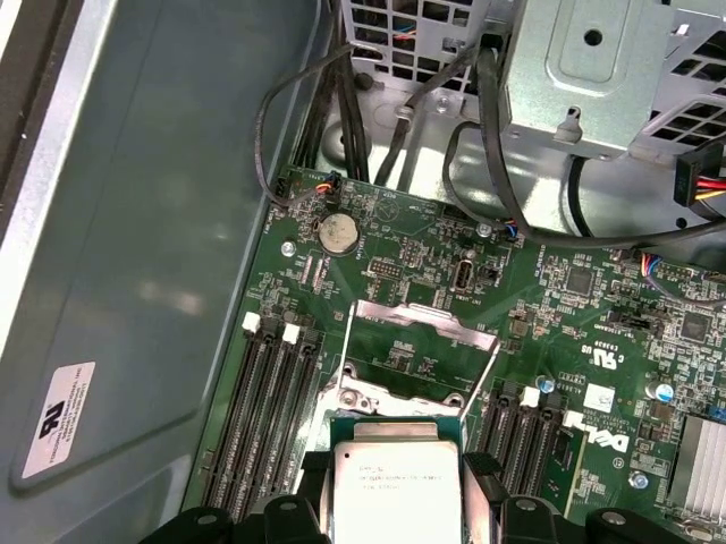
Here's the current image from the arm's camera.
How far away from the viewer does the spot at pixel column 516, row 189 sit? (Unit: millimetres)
243 millimetres, roughly.
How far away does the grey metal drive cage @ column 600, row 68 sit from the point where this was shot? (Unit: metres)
Depth: 0.148 metres.
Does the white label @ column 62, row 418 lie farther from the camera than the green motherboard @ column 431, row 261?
No
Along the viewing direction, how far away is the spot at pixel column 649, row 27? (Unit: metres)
It's roughly 0.148 metres from the lens.
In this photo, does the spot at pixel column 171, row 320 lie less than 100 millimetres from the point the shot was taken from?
No
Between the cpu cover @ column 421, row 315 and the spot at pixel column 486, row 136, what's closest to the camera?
The spot at pixel column 486, row 136 is closer to the camera.
